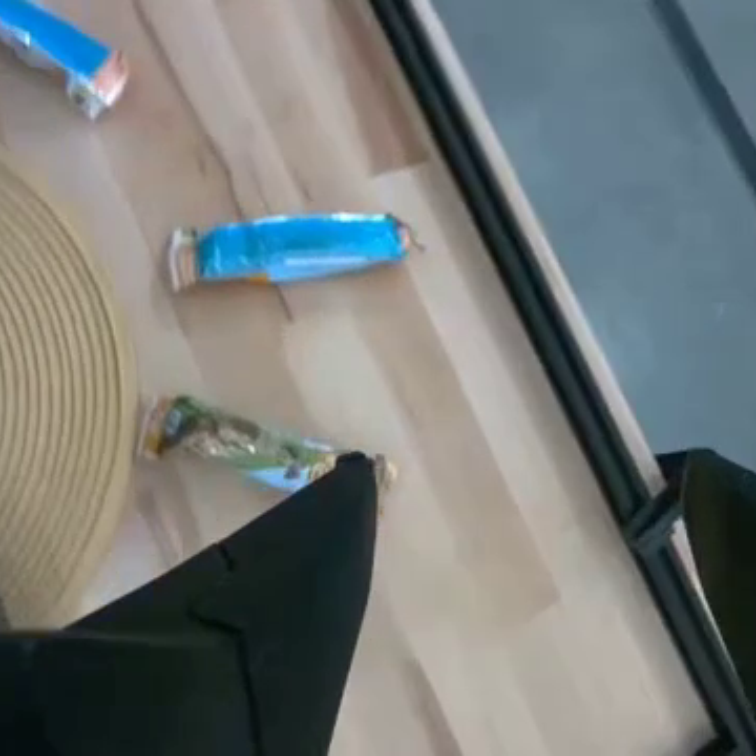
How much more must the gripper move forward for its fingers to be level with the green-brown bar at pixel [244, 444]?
Estimated 210 millimetres.
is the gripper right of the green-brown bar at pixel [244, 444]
Yes
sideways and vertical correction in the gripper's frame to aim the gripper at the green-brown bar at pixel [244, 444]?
It's 128 millimetres to the left and 97 millimetres down.
